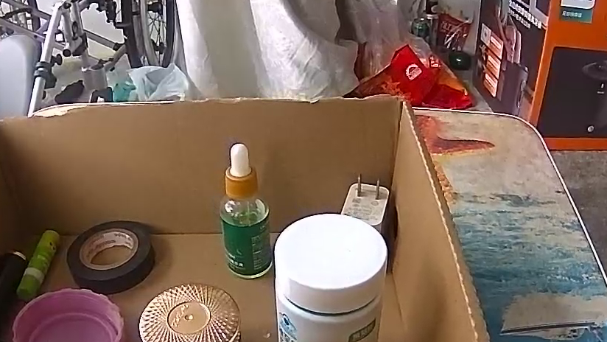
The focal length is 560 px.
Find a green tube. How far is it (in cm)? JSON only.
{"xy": [46, 250], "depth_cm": 41.7}
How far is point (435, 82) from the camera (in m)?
1.58
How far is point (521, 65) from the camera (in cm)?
140.2
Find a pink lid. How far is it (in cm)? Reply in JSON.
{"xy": [57, 326], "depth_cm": 36.2}
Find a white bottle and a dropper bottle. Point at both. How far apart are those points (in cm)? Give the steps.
White bottle: at (331, 260), depth ≈ 26.7 cm
Dropper bottle: at (246, 214), depth ≈ 38.0 cm
Difference in the image plane ≈ 5.6 cm
Depth difference = 38.0 − 26.7 = 11.3 cm
Total distance = √(difference in the image plane² + depth difference²) = √(5.6² + 11.3²) = 12.6 cm
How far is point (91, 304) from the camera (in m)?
0.37
